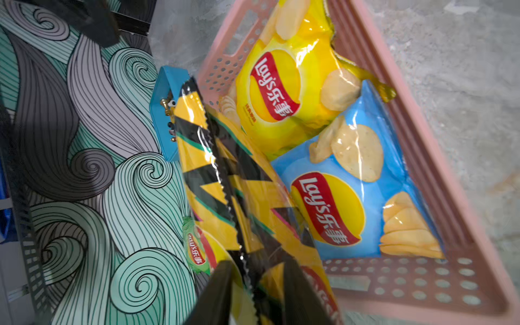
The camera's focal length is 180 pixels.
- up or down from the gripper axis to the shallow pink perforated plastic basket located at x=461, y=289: down
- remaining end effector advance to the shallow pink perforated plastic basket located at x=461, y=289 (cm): 2.3
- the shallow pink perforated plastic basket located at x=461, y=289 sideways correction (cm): right 16.0
